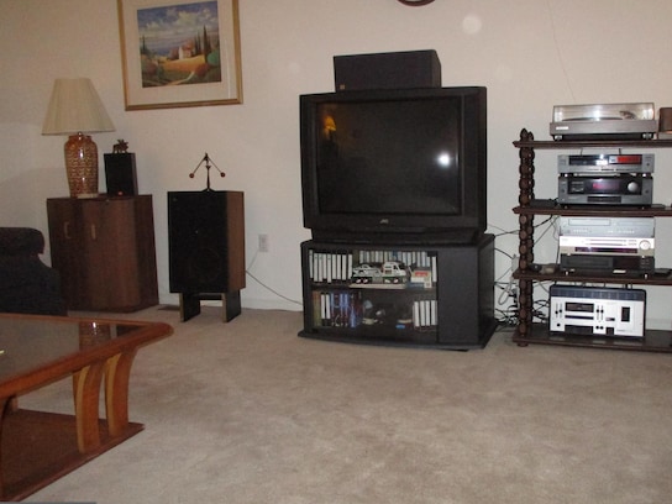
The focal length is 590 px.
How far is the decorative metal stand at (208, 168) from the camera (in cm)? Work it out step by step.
Edge pixels: (208, 153), (189, 178)
Physical size ≈ 20.1 cm
Size in the image = sqrt((208 - 189)^2 + (178 - 153)^2) = 31 px
Distance from the camera = focal length * physical size / size in the image = 590 * 20.1 / 31 = 382.5 cm
